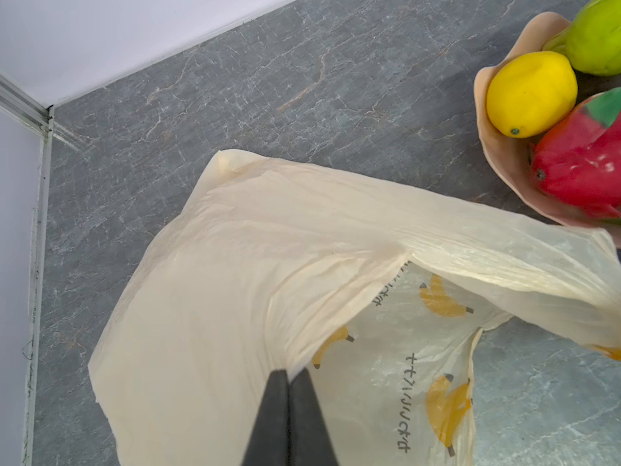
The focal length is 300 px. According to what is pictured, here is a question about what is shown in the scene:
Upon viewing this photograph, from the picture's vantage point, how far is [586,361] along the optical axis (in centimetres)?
30.6

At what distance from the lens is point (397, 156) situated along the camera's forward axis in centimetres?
38.8

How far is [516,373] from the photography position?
310 mm

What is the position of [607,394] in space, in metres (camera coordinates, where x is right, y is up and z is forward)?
(0.258, -0.132, 0.297)

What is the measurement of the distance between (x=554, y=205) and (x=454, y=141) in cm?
12.3

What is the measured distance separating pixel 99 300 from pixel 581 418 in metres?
0.537

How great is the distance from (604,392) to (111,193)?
61.5cm

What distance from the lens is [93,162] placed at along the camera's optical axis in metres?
0.463

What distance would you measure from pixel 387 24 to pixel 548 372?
0.449 m

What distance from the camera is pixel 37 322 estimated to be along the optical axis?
39.7cm

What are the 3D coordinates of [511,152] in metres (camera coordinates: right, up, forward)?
(0.208, 0.080, 0.335)

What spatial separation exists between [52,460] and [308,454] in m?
0.465

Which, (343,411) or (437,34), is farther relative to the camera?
(437,34)

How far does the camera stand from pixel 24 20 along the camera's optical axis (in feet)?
1.351

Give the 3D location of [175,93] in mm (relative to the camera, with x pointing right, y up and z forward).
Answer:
(-228, 220, 477)

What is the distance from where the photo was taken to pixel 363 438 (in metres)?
0.289

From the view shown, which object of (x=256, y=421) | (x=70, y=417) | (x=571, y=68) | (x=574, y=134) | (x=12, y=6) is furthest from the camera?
(x=12, y=6)

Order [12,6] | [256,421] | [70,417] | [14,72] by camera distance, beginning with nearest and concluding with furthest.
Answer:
[256,421], [70,417], [12,6], [14,72]

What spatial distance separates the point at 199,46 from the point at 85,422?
55.1 cm

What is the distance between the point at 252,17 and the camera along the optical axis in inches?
19.72

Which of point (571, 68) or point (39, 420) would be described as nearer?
point (571, 68)

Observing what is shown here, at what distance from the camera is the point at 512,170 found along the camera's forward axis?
0.326 metres

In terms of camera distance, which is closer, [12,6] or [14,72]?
[12,6]
